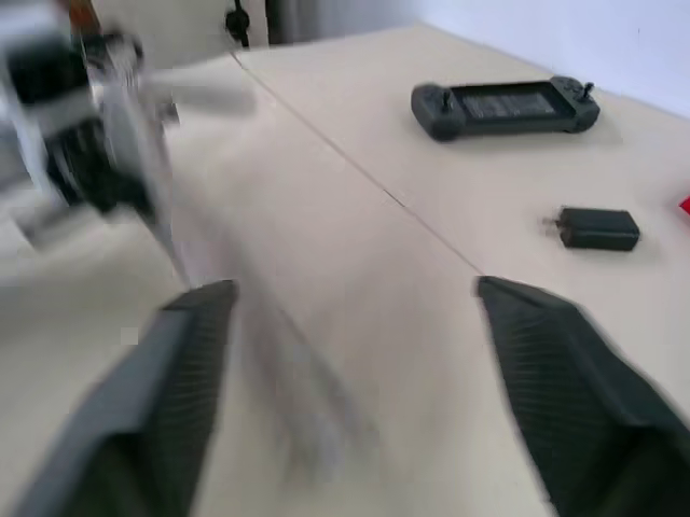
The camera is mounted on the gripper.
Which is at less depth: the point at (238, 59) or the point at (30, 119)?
the point at (30, 119)
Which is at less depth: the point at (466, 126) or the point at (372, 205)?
the point at (372, 205)
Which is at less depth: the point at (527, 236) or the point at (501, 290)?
the point at (501, 290)
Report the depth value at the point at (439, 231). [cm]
about 36.8 centimetres
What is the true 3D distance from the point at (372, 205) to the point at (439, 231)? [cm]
about 6.8 centimetres
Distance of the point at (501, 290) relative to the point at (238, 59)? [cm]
about 72.3 centimetres
